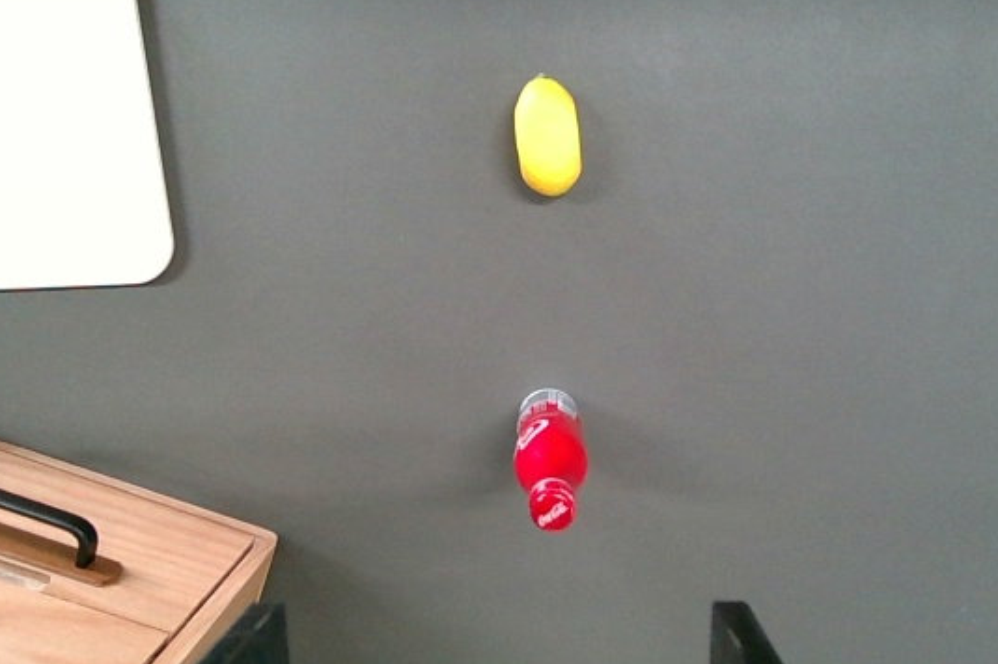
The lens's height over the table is 58.5cm.
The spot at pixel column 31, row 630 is 18.5cm above the table.
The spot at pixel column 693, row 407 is 0.0cm above the table.
